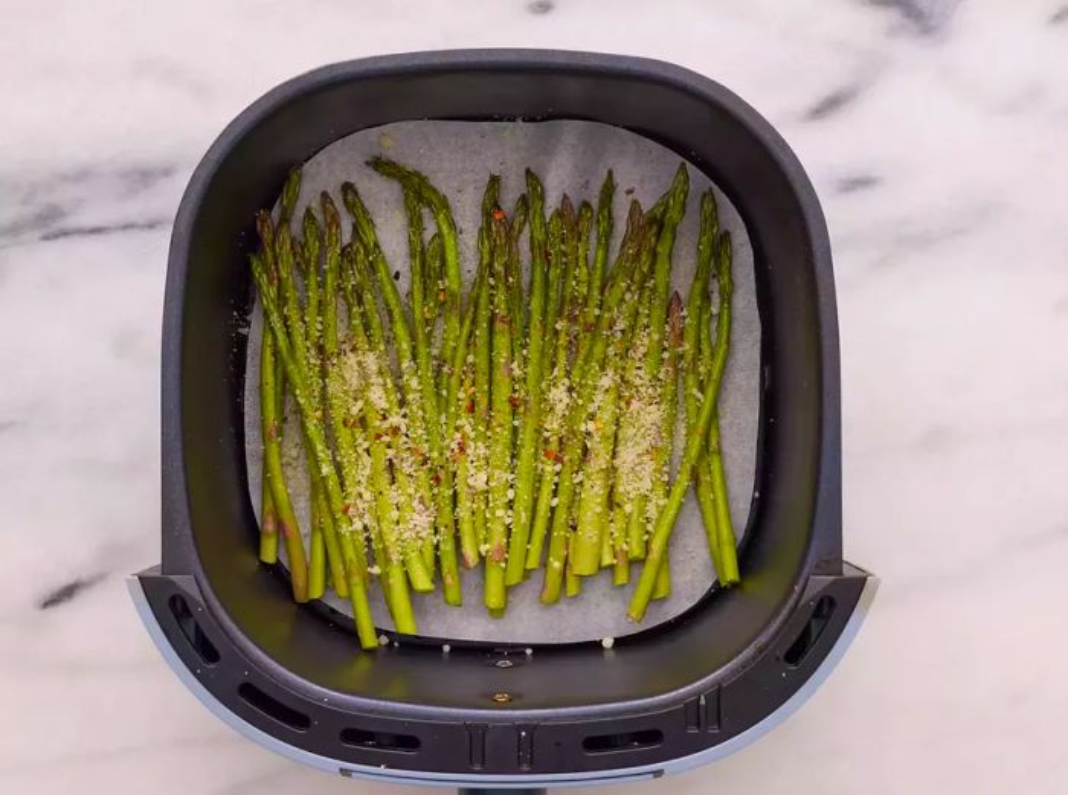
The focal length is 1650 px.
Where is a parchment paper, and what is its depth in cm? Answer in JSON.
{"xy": [574, 176], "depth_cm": 63.6}
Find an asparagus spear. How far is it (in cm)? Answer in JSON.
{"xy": [342, 423], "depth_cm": 63.0}
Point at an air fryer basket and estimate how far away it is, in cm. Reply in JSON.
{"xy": [504, 685], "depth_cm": 60.5}
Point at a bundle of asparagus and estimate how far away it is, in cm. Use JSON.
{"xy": [488, 395], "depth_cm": 63.7}
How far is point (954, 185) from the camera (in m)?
0.645
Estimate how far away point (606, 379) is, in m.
0.633
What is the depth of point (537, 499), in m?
0.639
